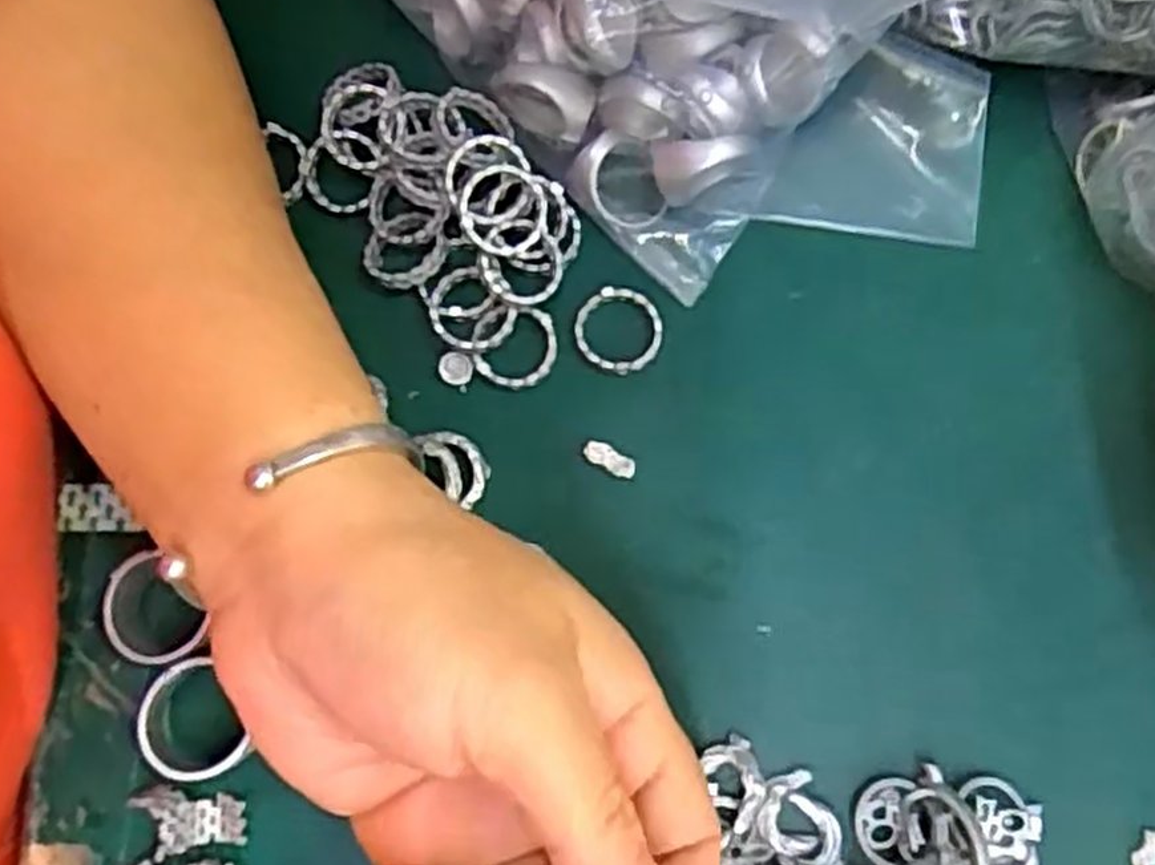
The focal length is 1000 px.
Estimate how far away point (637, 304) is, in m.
0.273
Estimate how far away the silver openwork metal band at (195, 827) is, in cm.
24.2
